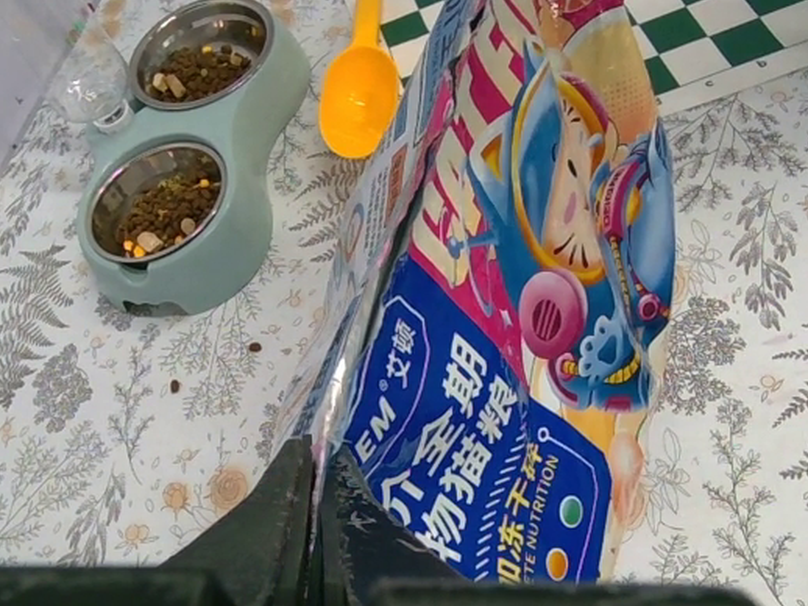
Side of the mint-green double feeder seen at (250, 228) with respect to the end effector: left or right? Return JSON. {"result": "left"}
Find the distance between the mint-green double feeder seen at (250, 228) and the camera. Give it in centimeters. Return JSON. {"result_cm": 51.4}
